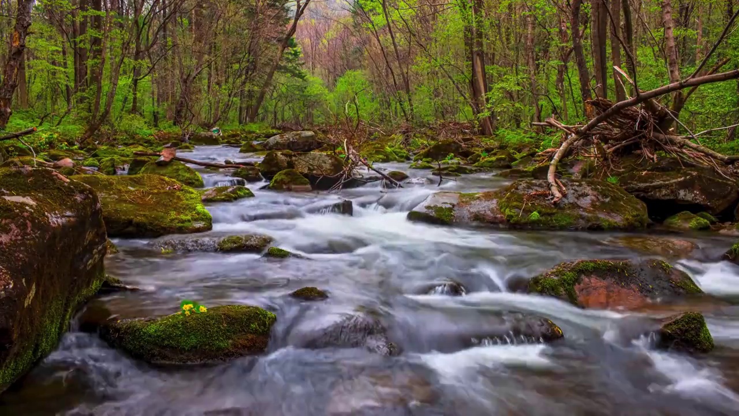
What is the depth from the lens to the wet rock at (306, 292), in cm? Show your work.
Edge pixels: (289, 294), (327, 294)
Physical size parallel to the image plane: about 38.2 cm
Size in the image = 327 - 289 = 38 px
Focal length: about 440 px
Distance = focal length * physical size / size in the image = 440 * 38.2 / 38 = 442.3 cm
